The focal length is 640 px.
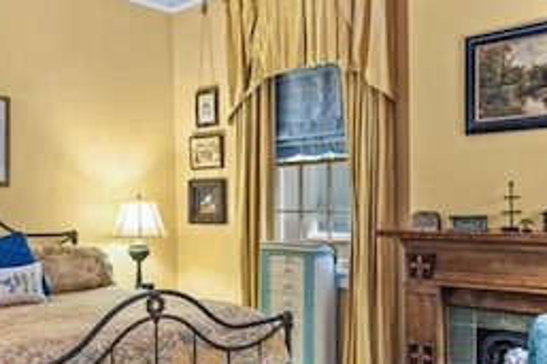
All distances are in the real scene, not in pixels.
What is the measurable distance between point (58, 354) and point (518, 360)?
82.7 inches

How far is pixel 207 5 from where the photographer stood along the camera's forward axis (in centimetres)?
563

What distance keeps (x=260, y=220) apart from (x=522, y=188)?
1999 mm

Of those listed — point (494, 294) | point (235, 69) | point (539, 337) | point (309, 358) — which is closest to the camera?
point (539, 337)

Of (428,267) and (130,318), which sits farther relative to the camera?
(428,267)

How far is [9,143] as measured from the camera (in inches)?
181

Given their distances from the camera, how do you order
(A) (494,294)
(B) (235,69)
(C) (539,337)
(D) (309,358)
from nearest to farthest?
(C) (539,337), (A) (494,294), (D) (309,358), (B) (235,69)

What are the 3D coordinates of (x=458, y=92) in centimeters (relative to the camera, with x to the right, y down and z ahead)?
(109, -53, 398)

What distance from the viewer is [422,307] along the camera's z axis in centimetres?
386

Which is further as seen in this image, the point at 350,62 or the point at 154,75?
the point at 154,75

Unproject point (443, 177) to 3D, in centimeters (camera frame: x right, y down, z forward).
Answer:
(102, -2, 402)

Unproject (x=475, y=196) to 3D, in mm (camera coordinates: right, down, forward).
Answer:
(1168, 97, 3874)

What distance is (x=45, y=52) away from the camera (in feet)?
16.1

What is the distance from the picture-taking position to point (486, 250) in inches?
142

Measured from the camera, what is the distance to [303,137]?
4.93 meters

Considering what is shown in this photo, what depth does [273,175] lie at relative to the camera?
16.6 ft

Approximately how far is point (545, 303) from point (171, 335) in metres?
2.01

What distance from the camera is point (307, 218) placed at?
16.4 ft

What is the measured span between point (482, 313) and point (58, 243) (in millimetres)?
3096

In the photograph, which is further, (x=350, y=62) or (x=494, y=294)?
(x=350, y=62)

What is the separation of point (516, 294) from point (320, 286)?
1.33m

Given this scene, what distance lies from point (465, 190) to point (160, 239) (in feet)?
9.35

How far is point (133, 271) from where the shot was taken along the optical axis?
545 cm
